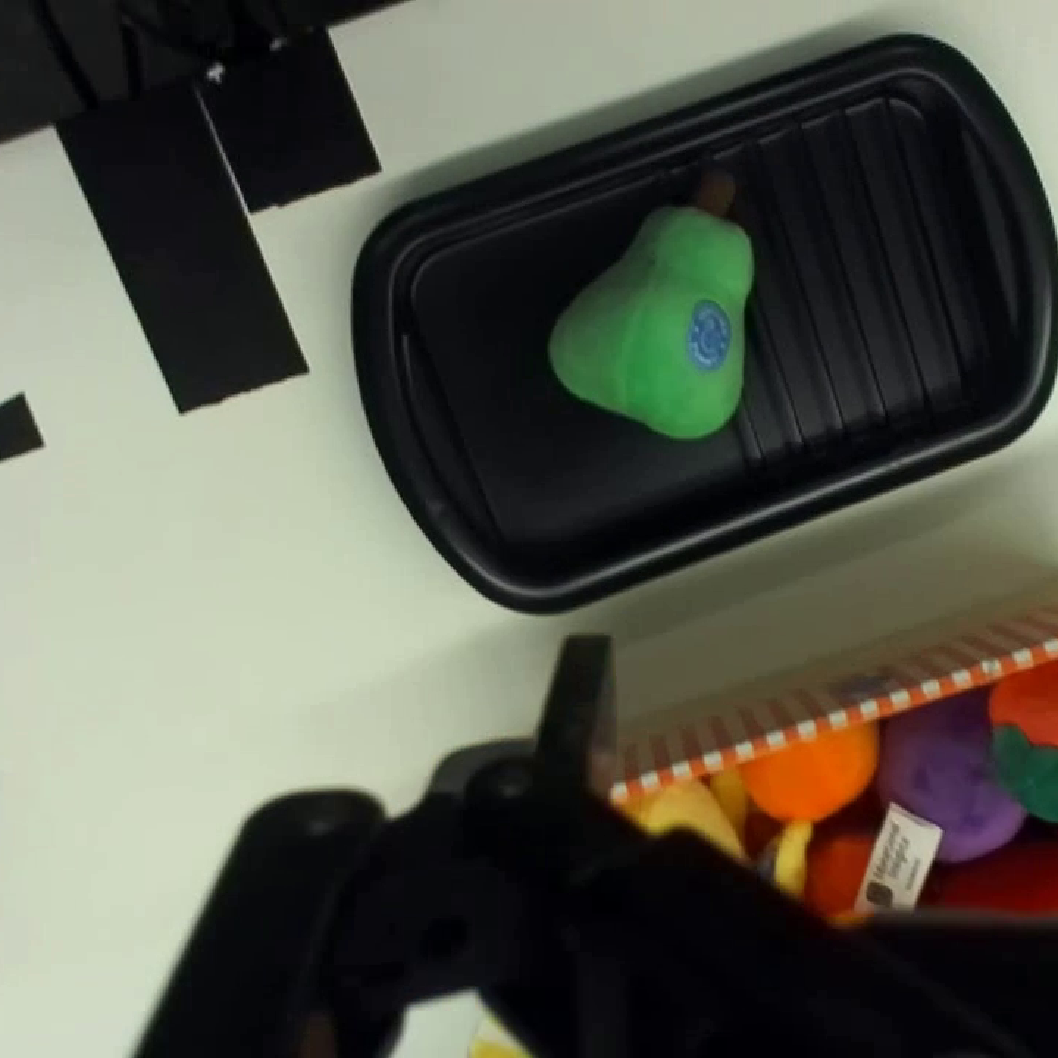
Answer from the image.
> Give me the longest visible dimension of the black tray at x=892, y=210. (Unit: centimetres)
26
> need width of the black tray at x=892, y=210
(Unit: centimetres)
16
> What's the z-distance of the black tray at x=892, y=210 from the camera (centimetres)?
41
